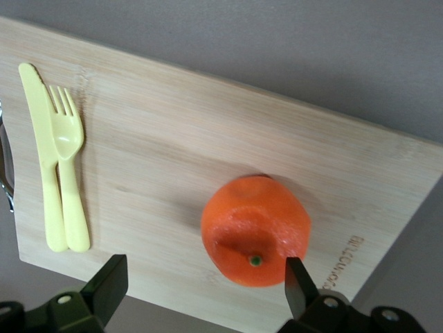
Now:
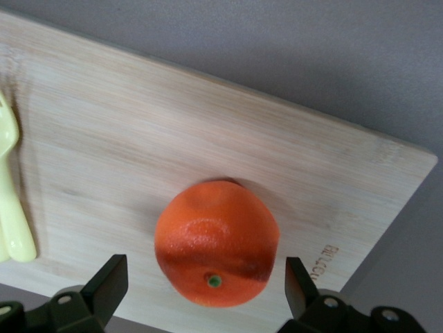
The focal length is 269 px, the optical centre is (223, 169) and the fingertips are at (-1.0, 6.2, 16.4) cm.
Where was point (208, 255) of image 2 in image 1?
[251, 237]
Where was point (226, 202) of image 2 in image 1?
[265, 193]
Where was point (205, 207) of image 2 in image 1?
[247, 196]
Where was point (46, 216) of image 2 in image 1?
[100, 211]
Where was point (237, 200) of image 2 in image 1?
[273, 191]
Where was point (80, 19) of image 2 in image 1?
[138, 42]
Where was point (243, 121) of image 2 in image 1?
[276, 124]
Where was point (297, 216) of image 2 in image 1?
[324, 209]
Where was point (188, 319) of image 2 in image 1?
[222, 307]
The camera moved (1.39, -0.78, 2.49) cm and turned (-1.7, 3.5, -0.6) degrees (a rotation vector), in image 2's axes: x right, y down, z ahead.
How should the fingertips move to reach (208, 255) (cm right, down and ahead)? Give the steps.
In image 1: (251, 237)
Lens distortion: small
Corrected for the turn = (251, 237) rotated by (1.7, -3.5, 0.6) degrees = (234, 228)
Disparity in y = 228 - 255 = -27 px
Pixels from centre = 228 - 169 = 59 px
Depth = (focal length · move down - pixels from centre · move ahead) / disparity = (269 · (-0.78) - 59 · 2.49) / (-27) = (-209.82 - 146.91) / (-27) = -356.73 / (-27) = 13.2 cm
Right of the camera = (x - centre x) · depth / focal length = (208 - 223) · 13.2 / 269 = -0.7 cm
Down from the camera = (y - centre y) · depth / focal length = (255 - 169) · 13.2 / 269 = 4.2 cm
From the fingertips = (right, down, depth) - fingertips = (-0.7, 4.2, 13.2) - (-1.0, 6.2, 16.4) = (0.3, -2.0, -3.2) cm
If I closed now, would that point be between the fingertips? no
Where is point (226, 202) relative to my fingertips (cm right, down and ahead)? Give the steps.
In image 1: (265, 193)
Lens distortion: small
Corrected for the turn = (265, 193) rotated by (1.7, -3.5, 0.6) degrees = (248, 185)
Disparity in x = 248 - 226 = 22 px
Pixels from centre = 248 - 223 = 25 px
Depth = (focal length · move right - pixels from centre · move ahead) / disparity = (269 · 1.39 - 25 · 2.49) / 22 = (373.91 - 62.25) / 22 = 311.66 / 22 = 14.2 cm
Right of the camera = (x - centre x) · depth / focal length = (226 - 223) · 14.2 / 269 = 0.2 cm
Down from the camera = (y - centre y) · depth / focal length = (202 - 169) · 14.2 / 269 = 1.7 cm
From the fingertips = (right, down, depth) - fingertips = (0.2, 1.7, 14.2) - (-1.0, 6.2, 16.4) = (1.2, -4.5, -2.2) cm
If I closed now, would that point be between the fingertips? no
